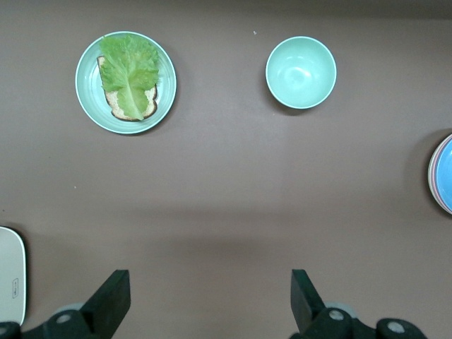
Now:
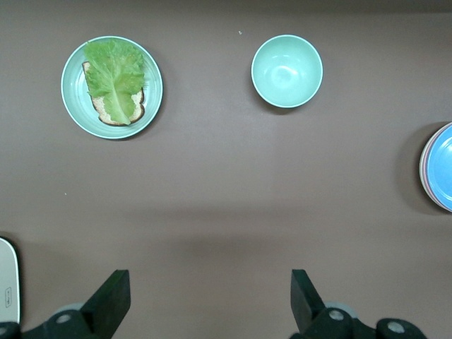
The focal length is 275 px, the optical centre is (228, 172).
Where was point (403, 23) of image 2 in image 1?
[417, 29]
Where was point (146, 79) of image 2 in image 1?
[160, 75]
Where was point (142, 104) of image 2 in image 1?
[155, 100]
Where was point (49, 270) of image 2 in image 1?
[56, 263]
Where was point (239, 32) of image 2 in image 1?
[254, 32]
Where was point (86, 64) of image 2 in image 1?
[101, 59]
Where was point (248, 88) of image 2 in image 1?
[261, 88]
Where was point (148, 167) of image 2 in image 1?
[159, 163]
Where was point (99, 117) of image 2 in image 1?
[112, 112]
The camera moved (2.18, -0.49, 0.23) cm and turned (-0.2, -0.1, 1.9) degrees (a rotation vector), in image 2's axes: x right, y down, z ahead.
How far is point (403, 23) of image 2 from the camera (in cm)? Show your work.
Same point in image 1: (417, 29)
Lens distortion: small
Without the rotation = (417, 29) rotated by (0.2, 0.1, -1.9) degrees = (413, 21)
Shift in x = 413 - 403 = 10 px
Pixels from centre = 413 - 228 = 185 px
Depth = (focal length * move right - pixels from centre * move ahead) / shift = (275 * 2.18 - 185 * 0.23) / 10 = (599.5 - 42.55) / 10 = 556.95 / 10 = 55.7 cm
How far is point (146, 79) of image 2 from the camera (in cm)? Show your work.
Same point in image 1: (160, 75)
Lens distortion: small
Without the rotation = (160, 75) rotated by (0.2, 0.1, -1.9) degrees = (157, 76)
Shift in x = 157 - 146 = 11 px
Pixels from centre = 157 - 228 = -71 px
Depth = (focal length * move right - pixels from centre * move ahead) / shift = (275 * 2.18 - (-71) * 0.23) / 11 = (599.5 - (-16.33)) / 11 = 615.83 / 11 = 56.0 cm
